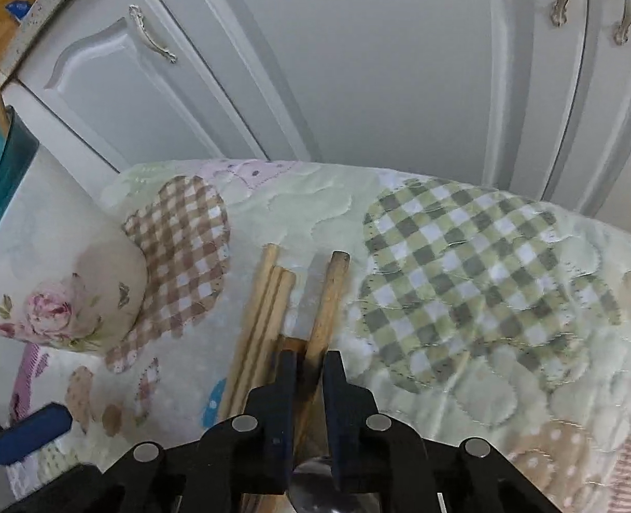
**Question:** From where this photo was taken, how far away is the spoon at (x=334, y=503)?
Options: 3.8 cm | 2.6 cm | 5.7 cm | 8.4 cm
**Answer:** 8.4 cm

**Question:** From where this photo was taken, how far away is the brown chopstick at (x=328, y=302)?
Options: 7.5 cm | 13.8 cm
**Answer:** 13.8 cm

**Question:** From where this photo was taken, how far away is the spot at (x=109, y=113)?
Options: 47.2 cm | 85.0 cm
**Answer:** 47.2 cm

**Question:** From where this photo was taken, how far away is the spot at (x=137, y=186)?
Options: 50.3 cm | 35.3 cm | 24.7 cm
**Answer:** 24.7 cm

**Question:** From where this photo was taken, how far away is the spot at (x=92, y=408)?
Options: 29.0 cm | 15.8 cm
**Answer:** 15.8 cm

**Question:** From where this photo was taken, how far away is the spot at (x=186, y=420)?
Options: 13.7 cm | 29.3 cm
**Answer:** 13.7 cm

